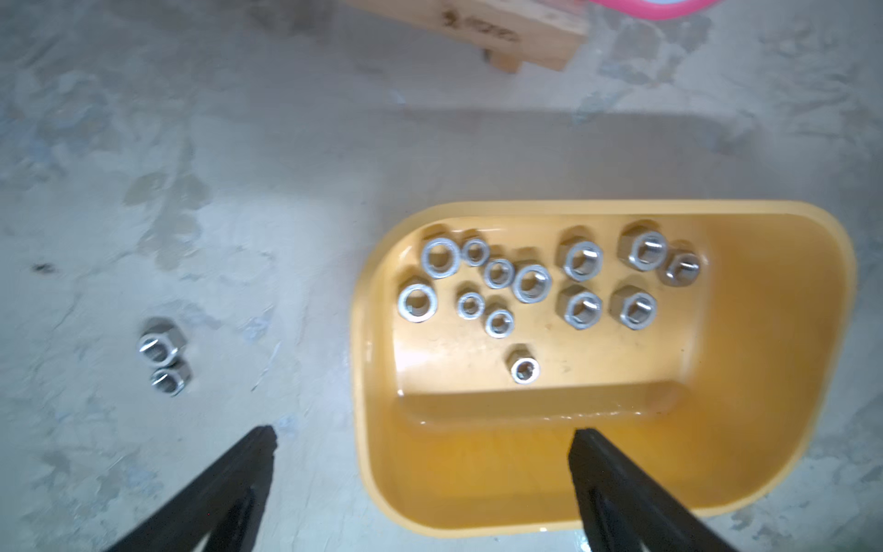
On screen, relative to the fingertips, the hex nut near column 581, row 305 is higher.
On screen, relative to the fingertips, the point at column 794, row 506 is lower.
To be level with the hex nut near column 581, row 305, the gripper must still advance 10.9 cm.
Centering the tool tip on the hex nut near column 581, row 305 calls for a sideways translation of 10.1 cm to the right.
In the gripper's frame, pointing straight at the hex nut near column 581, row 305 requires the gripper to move down.
